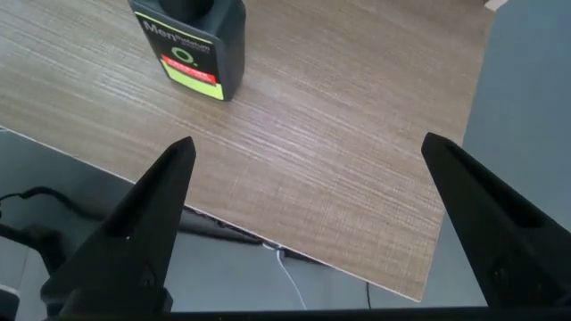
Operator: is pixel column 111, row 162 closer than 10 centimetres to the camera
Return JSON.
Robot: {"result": false}
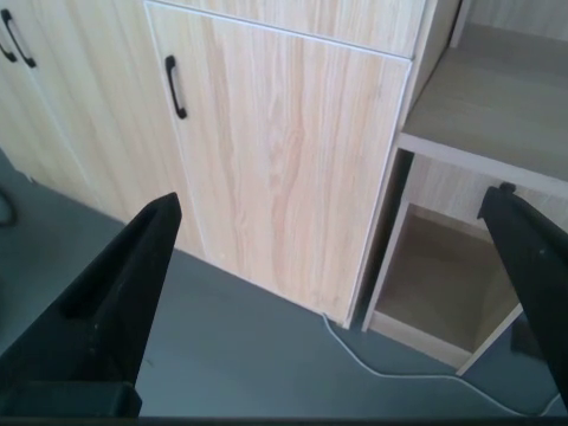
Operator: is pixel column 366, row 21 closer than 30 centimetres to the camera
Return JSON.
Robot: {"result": false}
